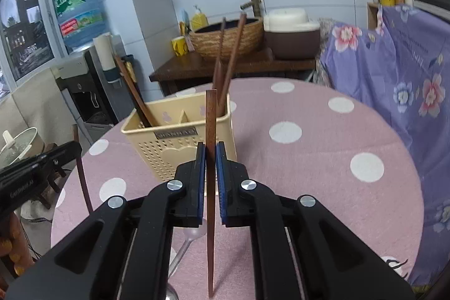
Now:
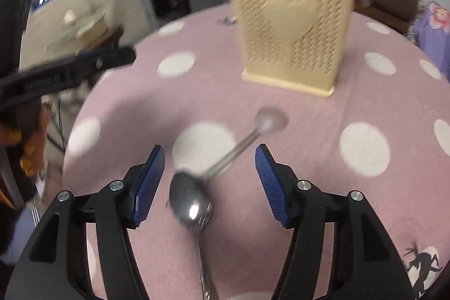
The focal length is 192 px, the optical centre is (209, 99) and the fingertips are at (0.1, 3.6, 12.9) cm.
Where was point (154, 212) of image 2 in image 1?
out of view
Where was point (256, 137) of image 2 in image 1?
[188, 244]
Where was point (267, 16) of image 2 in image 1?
[166, 159]
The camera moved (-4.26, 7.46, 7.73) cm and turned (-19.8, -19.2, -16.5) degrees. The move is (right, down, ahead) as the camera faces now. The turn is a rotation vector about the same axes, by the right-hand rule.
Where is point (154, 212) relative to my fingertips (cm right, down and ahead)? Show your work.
Same point in image 1: out of view, so can't triangulate
Depth by eye: about 15.6 cm
Right of the camera: about -5.4 cm
Down from the camera: about 10.9 cm
From the fingertips = (right, down, depth) - fingertips = (-5.4, 10.9, 15.6) - (0.1, 3.6, 12.9) = (-5.5, 7.3, 2.7) cm
Between the fingers? no
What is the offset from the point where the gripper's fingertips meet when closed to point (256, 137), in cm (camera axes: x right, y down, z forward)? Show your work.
Same point in image 1: (188, 244)
Lens distortion: too large to triangulate
Depth by eye: about 19.9 cm
Right of the camera: about 4.9 cm
Down from the camera: about 4.1 cm
From the fingertips = (right, down, depth) - fingertips = (4.9, 4.1, 19.9) - (0.1, 3.6, 12.9) = (4.8, 0.5, 7.0) cm
Between the fingers? no
